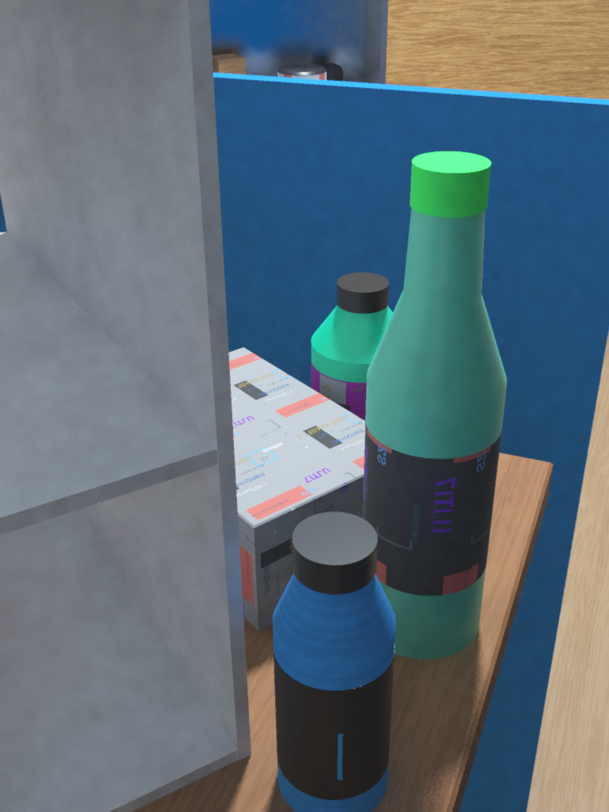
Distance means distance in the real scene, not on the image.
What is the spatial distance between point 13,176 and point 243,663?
10.41 inches

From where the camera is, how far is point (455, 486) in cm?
39.6

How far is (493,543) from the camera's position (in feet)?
1.71

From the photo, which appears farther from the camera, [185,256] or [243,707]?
[243,707]

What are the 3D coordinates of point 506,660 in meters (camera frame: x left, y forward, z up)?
(-0.227, 1.049, -0.287)

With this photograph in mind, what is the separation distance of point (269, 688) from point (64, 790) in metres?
0.10

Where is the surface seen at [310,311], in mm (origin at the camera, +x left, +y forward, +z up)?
(-6, 926, 94)

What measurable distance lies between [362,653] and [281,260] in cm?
62.8

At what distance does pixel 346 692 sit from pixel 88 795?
0.404 feet

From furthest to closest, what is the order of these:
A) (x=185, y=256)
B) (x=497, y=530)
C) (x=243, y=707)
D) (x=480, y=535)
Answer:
(x=497, y=530) → (x=480, y=535) → (x=243, y=707) → (x=185, y=256)

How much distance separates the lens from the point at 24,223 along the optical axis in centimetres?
47.1

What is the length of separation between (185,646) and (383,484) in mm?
116

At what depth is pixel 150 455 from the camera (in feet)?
1.03

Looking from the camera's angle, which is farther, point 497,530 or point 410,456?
point 497,530

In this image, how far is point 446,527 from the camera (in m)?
0.41

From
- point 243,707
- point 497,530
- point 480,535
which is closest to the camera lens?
point 243,707

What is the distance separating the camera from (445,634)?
44.0cm

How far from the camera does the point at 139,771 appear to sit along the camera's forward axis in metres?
0.39

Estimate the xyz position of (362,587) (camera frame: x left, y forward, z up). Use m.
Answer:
(-0.020, 0.323, -0.063)

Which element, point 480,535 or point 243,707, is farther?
point 480,535

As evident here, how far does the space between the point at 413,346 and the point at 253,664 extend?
0.18 m

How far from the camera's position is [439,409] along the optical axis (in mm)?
377

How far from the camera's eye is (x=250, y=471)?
46.9 centimetres
